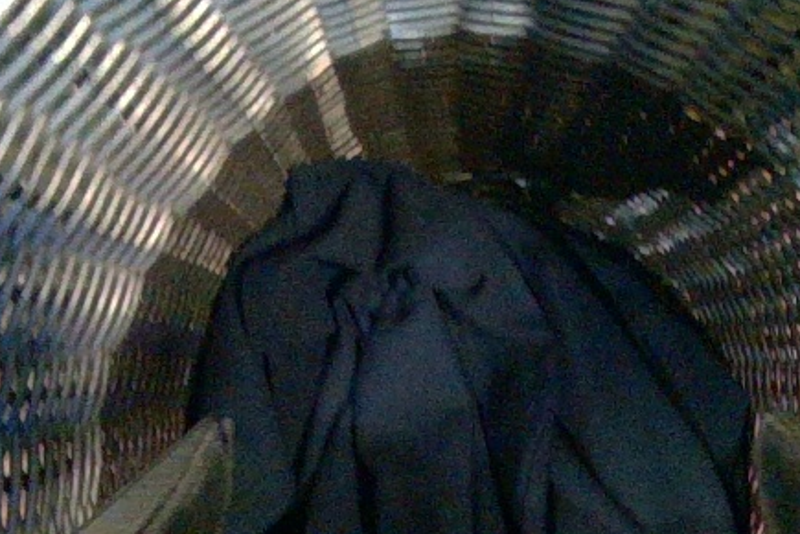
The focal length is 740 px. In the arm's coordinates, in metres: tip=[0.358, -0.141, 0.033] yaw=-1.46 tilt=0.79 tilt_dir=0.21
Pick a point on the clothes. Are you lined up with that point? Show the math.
Clothes: at (469, 463)
Going straight down, the gripper lands at: (478, 455)
Error right in the picture ≈ -0.003 m
Error up in the picture ≈ -0.004 m
Picture right, in the arm's axes = (cos(yaw), sin(yaw)) = (cos(-1.46), sin(-1.46)) = (0.111, -0.994)
Picture up, in the arm's axes = (-sin(yaw), cos(yaw)) = (0.994, 0.111)
Move = error right × picture right + error up × picture up = -0.003 × (0.111, -0.994) + (-0.004) × (0.994, 0.111) = (-0.004, 0.003) m
Goal = tip + move = (0.358, -0.141) + (-0.004, 0.003) = (0.354, -0.138) m
Length of the move = √((-0.004)² + 0.003²) = 0.005 m
Lined up (within 0.02 m)? 0.005 < 0.02, so yes
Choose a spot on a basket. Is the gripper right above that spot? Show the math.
Basket: at (48, 94)
Going straight down, the gripper lands at: (478, 455)
Error right in the picture ≈ -0.129 m
Error up in the picture ≈ 0.102 m
Picture right, in the arm's axes = (cos(yaw), sin(yaw)) = (cos(-1.46), sin(-1.46)) = (0.111, -0.994)
Picture up, in the arm's axes = (-sin(yaw), cos(yaw)) = (0.994, 0.111)
Move = error right × picture right + error up × picture up = -0.129 × (0.111, -0.994) + 0.102 × (0.994, 0.111) = (0.087, 0.140) m
Goal = tip + move = (0.358, -0.141) + (0.087, 0.140) = (0.445, -0.001) m
Length of the move = √(0.087² + 0.140²) = 0.165 m
Lined up (within 0.02 m)? 0.165 ≥ 0.02, so no
